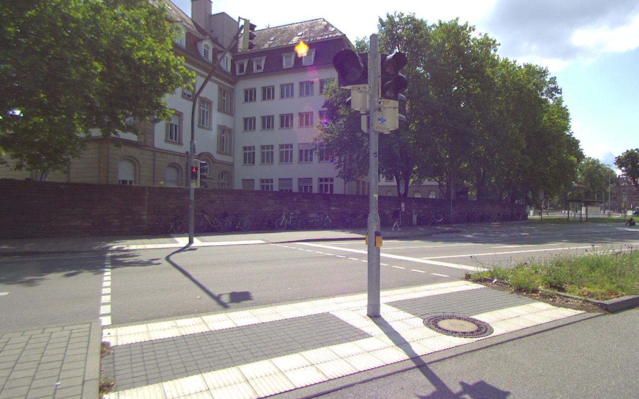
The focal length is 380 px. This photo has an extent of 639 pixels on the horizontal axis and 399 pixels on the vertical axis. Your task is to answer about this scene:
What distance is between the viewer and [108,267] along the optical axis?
28.6 ft

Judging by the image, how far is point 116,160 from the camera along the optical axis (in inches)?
1185

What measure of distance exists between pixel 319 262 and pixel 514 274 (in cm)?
436

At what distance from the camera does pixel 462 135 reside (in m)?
25.9

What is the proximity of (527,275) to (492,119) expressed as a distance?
2666 cm

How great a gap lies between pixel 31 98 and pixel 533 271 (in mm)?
15760

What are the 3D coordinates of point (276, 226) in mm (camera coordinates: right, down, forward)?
(-2520, 1538, 22493)

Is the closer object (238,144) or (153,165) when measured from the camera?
(153,165)

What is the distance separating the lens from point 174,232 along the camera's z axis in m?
18.1

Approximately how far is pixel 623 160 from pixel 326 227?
202 feet

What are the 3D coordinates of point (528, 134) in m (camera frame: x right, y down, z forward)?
(19.34, -5.75, 33.89)

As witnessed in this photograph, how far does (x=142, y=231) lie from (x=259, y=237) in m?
5.64

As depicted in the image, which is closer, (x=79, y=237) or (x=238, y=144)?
(x=79, y=237)

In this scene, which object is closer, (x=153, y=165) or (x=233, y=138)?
(x=153, y=165)

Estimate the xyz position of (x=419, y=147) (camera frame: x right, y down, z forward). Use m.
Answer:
(7.29, -3.63, 27.19)

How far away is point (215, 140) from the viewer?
40.4 meters

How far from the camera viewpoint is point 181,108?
35959 mm

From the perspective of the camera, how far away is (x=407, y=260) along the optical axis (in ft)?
31.3

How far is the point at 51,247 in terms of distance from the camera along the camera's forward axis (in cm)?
1318

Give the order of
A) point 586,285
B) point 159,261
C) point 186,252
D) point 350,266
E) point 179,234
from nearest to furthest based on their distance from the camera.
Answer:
point 586,285 → point 350,266 → point 159,261 → point 186,252 → point 179,234

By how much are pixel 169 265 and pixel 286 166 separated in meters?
31.1

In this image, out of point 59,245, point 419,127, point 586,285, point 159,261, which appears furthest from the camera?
point 419,127

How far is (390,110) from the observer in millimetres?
4847
